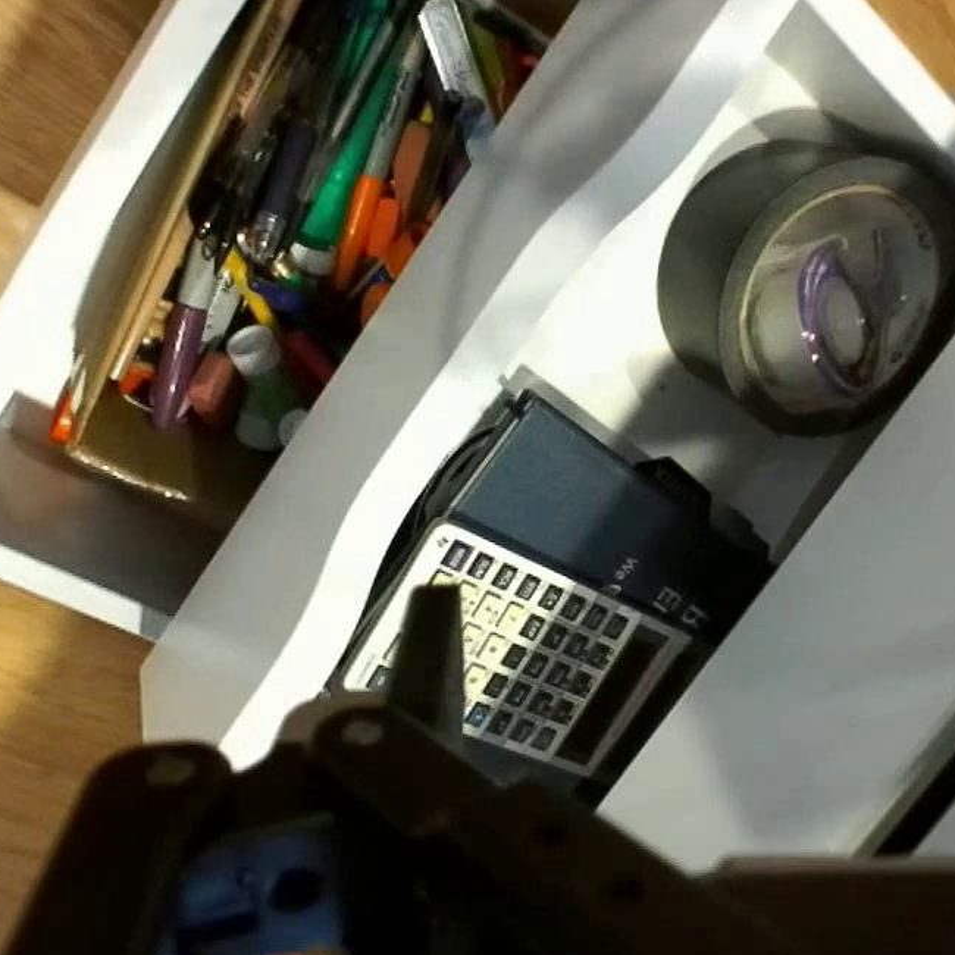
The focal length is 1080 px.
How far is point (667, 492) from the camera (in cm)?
41.3
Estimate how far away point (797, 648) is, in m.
0.326
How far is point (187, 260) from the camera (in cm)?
41.8
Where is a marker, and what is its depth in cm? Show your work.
Location: (369, 188)
Edge pixels: (337, 289), (417, 38)
Size in the image = √((417 − 337)² + (289 − 38)²) = 263 px
True size ≈ 10.6 cm
Depth = focal length × true size / size in the image = 1080 × 10.6 / 263 = 43.5 cm
